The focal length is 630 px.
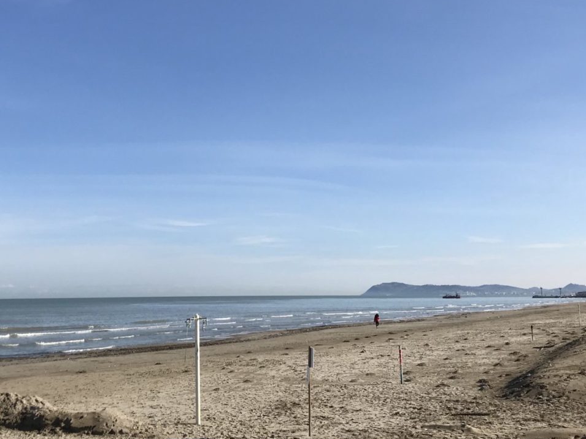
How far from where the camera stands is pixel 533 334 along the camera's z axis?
113ft

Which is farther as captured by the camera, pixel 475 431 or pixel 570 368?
pixel 570 368

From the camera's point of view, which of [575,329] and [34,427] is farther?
[575,329]

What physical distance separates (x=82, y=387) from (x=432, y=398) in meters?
11.7

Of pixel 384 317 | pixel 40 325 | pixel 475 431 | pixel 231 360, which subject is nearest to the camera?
pixel 475 431

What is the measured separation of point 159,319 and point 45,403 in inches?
2578

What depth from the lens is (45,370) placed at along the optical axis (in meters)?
27.2

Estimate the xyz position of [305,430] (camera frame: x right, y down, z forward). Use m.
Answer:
(0.21, 4.12, 12.63)

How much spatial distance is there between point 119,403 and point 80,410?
8.82ft

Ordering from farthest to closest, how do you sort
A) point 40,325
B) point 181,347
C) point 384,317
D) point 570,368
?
point 384,317
point 40,325
point 181,347
point 570,368

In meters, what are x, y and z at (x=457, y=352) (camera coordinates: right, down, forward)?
(6.70, 5.46, 26.90)

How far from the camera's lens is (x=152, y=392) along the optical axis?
18.6 meters

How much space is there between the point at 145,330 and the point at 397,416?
144ft

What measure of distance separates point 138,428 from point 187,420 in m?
1.33

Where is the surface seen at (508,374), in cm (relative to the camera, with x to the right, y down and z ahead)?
(638, 461, 1965)

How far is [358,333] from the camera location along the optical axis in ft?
153

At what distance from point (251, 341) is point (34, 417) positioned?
28.4 m

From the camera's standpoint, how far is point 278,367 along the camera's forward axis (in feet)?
78.2

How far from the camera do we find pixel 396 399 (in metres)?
16.2

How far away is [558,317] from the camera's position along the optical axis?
53572 millimetres

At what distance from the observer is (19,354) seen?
3484cm

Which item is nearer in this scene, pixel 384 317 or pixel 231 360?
pixel 231 360

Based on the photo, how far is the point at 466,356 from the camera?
25291mm
